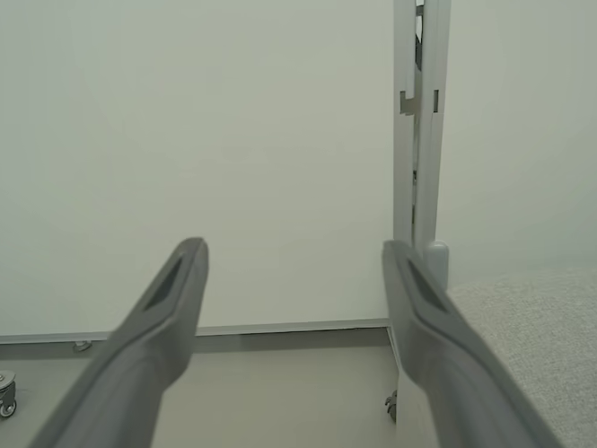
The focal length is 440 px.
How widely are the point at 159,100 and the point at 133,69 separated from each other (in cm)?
6.0

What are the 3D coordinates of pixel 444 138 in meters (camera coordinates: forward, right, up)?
(0.719, 0.235, 0.138)

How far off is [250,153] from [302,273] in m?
0.242

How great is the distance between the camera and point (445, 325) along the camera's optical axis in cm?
8.4

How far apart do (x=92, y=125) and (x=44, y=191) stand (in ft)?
0.519

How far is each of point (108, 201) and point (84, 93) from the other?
0.187 meters

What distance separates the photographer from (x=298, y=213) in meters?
0.772

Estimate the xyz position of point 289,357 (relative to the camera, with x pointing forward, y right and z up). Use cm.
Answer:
(88.0, -1.9, -26.7)

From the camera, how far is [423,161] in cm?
73.6

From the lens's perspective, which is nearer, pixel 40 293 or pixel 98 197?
pixel 98 197

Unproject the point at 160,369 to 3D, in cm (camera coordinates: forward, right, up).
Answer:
(8.3, -2.7, -2.8)

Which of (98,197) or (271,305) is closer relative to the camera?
(98,197)

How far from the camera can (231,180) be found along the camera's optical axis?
74.9 cm

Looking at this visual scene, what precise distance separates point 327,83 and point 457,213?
1.028 ft

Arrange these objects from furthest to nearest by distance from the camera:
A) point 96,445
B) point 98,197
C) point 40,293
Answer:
point 40,293
point 98,197
point 96,445

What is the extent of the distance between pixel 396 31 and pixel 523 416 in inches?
26.94

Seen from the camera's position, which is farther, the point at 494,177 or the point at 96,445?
the point at 494,177

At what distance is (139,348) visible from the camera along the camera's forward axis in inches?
3.12

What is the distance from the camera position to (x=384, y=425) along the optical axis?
0.721 metres

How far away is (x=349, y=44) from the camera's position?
2.187ft

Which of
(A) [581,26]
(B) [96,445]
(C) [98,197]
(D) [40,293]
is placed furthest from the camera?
(D) [40,293]

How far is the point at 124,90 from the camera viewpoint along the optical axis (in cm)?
68.9

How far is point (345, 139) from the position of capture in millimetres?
722
